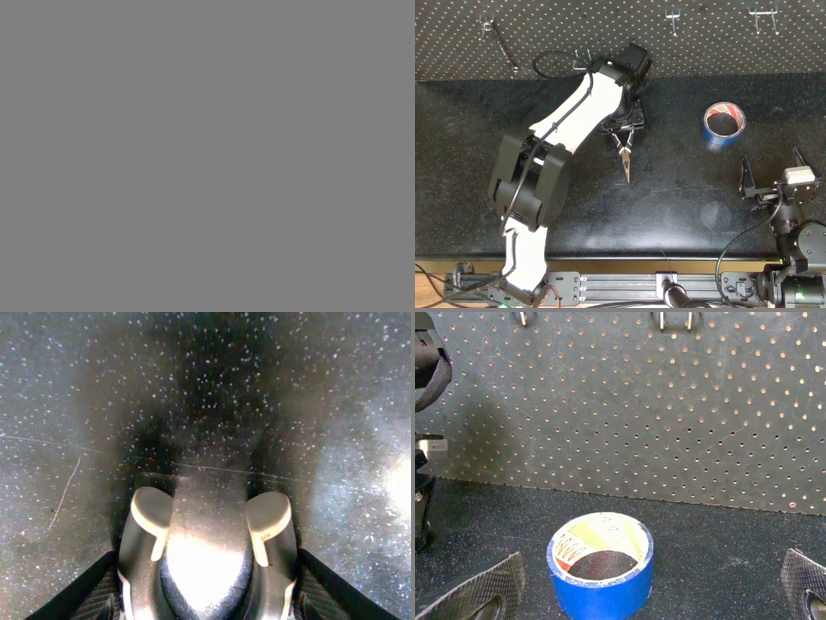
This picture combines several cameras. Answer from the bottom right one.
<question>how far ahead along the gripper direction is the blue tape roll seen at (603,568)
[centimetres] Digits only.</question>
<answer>12.1</answer>
